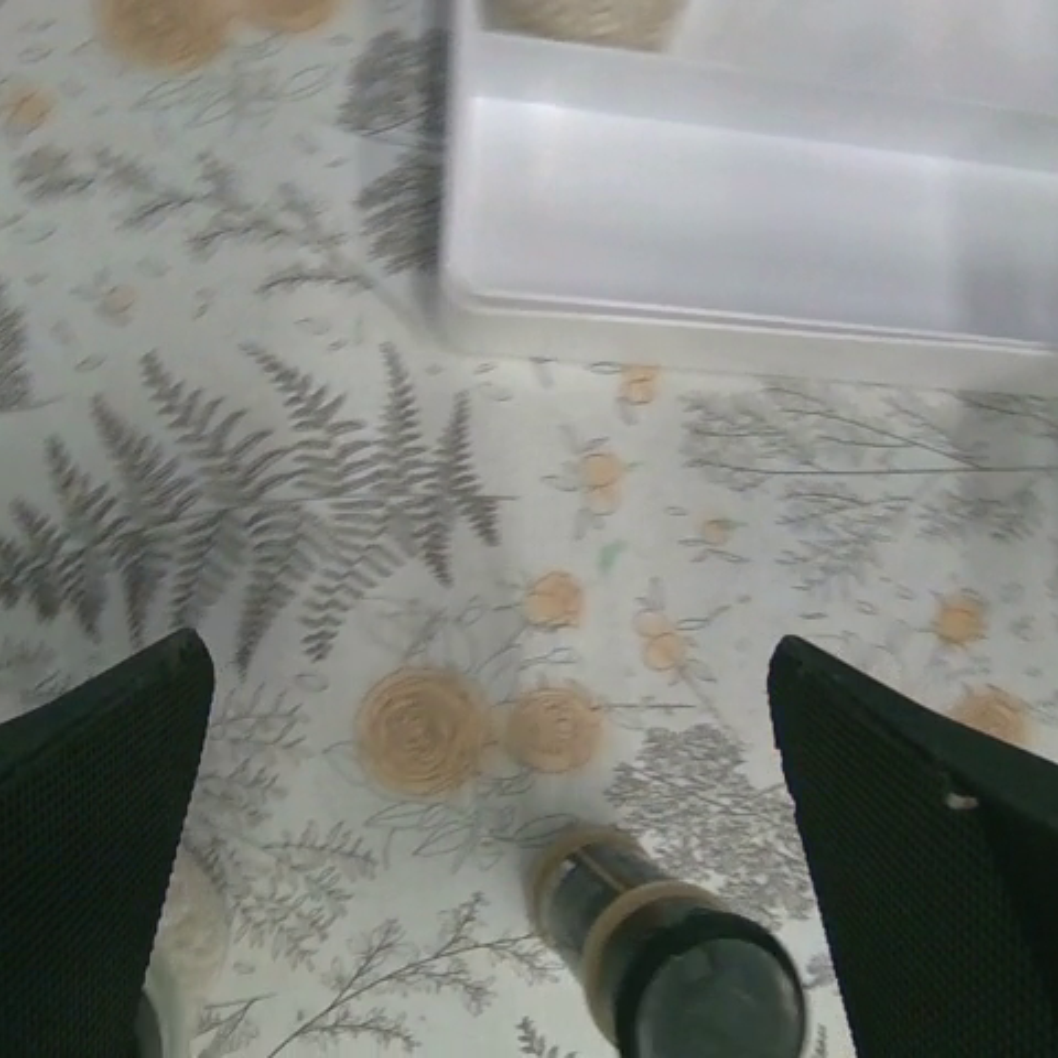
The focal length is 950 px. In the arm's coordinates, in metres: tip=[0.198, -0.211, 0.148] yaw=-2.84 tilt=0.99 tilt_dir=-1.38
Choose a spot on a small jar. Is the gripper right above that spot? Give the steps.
Small jar: at (671, 973)
Going straight down, the gripper lands at: (422, 649)
Error right in the image ≈ 0.041 m
Error up in the image ≈ -0.062 m
Image right, in the arm's axes = (cos(yaw), sin(yaw)) = (cos(-2.84), sin(-2.84)) = (-0.955, -0.297)
Image up, in the arm's axes = (-sin(yaw), cos(yaw)) = (0.297, -0.955)
Move = error right * image right + error up * image up = 0.041 * (-0.955, -0.297) + (-0.062) * (0.297, -0.955) = (-0.058, 0.047) m
Target = tip + move = (0.198, -0.211) + (-0.058, 0.047) = (0.140, -0.164) m
Length of the move = sqrt((-0.058)^2 + 0.047^2) = 0.075 m
Lined up (within 0.02 m)? 0.075 >= 0.02, so no
